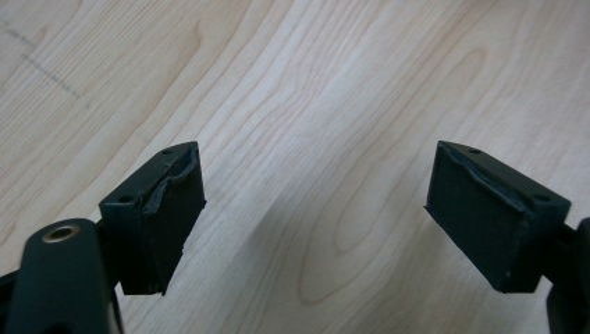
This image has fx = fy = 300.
distant one of point column 551, row 240, point column 571, row 183 ... Point column 571, row 183
larger camera distance point column 4, row 92 or point column 496, row 280 ... Point column 4, row 92
point column 203, row 266 distance to camera ... 12 centimeters
point column 66, row 85 vs point column 514, row 113 farther ... Point column 66, row 85
